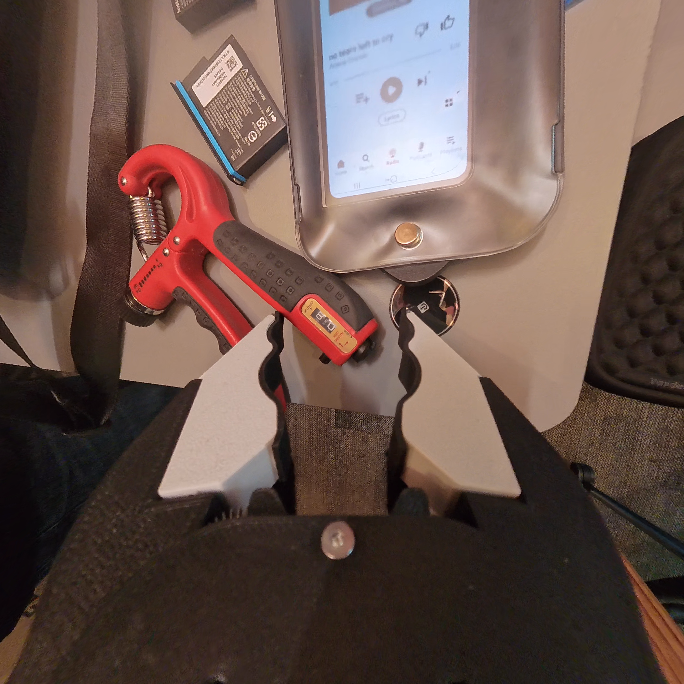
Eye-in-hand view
Prompt: The pouched phone at (418, 122) and pixel (633, 265): which one is nearer to the camera?
A) the pouched phone at (418, 122) B) pixel (633, 265)
Response: A) the pouched phone at (418, 122)

Prompt: Is pixel (634, 27) more distant from the camera than 90 mm?
A) Yes B) No
Response: A) Yes

Prompt: Estimate the camera's range to pixel (172, 117).
A) 169 mm B) 257 mm
Response: A) 169 mm

Prompt: Find the depth of pixel (273, 354).
A) 358 mm B) 54 mm C) 101 mm D) 190 mm
Response: C) 101 mm

Prompt: What's the depth to pixel (465, 214)?
A) 115 mm B) 213 mm
Response: A) 115 mm

